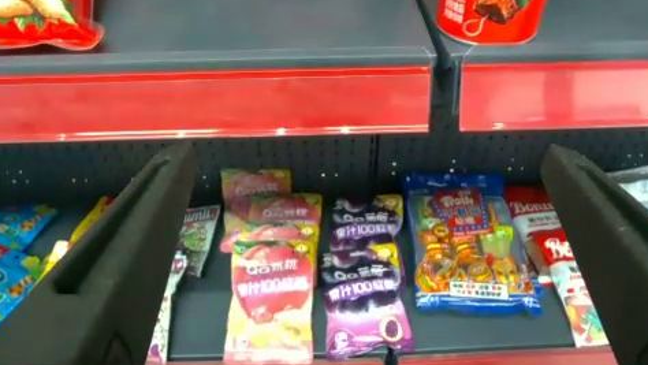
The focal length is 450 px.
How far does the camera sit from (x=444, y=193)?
69.1 centimetres

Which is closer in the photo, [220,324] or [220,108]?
[220,108]

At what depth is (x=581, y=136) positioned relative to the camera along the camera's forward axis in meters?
0.692

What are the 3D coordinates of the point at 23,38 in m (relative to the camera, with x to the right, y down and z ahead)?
(-0.183, -0.088, 0.276)

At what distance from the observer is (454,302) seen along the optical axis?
1.869ft

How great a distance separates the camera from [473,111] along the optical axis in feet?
0.846

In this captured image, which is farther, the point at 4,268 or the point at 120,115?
the point at 4,268

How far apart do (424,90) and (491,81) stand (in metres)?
0.038

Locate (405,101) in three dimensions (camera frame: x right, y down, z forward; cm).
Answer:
(4.8, -4.7, 25.7)

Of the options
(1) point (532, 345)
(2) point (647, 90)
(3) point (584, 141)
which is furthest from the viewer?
(3) point (584, 141)

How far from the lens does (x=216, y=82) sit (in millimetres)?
260

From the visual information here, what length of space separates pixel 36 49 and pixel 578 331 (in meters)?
0.640

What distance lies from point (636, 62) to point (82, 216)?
765mm

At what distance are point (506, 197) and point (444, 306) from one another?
0.250 meters

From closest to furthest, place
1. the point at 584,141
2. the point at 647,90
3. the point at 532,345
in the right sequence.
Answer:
the point at 647,90, the point at 532,345, the point at 584,141

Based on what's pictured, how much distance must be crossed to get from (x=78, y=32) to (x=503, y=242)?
57.0cm

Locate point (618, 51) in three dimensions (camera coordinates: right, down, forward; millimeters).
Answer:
(168, -75, 245)

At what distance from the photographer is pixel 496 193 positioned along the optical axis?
2.281ft

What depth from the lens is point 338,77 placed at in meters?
0.255

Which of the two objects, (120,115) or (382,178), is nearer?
(120,115)

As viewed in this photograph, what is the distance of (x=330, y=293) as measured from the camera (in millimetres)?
606

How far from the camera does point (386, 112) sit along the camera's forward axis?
10.25 inches

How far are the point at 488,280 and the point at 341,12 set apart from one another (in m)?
0.426
